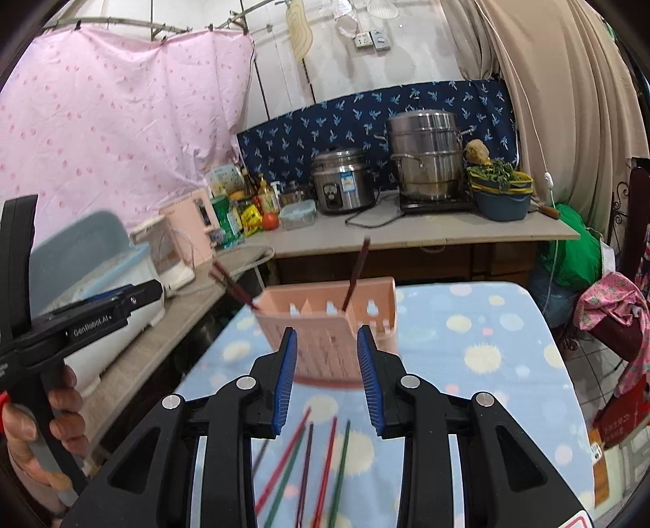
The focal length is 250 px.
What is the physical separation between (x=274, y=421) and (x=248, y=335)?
485mm

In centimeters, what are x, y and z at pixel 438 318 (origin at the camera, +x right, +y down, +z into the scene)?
(20.5, 8.3, 42.3)

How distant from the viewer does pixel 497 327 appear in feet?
1.171

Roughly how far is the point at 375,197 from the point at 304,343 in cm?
88.9

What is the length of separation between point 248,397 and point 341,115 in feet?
4.105

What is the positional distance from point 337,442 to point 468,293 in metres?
0.380

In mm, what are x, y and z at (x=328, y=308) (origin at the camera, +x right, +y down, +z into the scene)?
(3, 50, 357)

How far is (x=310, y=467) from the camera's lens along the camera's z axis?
24.2 centimetres

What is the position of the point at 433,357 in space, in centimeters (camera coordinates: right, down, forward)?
(16.5, 13.1, 35.1)

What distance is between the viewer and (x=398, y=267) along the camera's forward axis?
82.0cm

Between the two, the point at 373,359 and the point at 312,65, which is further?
the point at 312,65

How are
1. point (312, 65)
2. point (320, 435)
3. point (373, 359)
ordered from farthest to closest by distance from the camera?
1. point (312, 65)
2. point (320, 435)
3. point (373, 359)

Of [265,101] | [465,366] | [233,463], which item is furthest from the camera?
[265,101]

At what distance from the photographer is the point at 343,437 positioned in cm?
27.3

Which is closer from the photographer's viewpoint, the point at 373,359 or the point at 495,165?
the point at 373,359

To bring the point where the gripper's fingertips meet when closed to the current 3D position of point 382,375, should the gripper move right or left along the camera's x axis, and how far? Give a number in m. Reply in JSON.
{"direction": "right", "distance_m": 0.019}

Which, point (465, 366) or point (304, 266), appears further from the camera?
point (304, 266)

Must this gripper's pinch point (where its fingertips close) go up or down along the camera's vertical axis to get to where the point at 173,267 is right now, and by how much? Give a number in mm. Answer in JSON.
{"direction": "up", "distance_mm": 53}

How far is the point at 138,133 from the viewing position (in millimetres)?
627

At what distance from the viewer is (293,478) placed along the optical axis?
9.05 inches

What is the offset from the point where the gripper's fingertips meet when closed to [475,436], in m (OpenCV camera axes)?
(0.043, 0.012, -0.076)

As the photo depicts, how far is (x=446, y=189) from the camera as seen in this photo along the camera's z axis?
78.1 centimetres

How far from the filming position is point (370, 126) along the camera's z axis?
1032mm

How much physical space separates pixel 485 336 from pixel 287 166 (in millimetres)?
1240

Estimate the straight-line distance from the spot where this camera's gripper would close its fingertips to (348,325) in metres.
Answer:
0.157

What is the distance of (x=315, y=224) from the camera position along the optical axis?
97.9cm

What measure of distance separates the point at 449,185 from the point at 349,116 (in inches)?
23.58
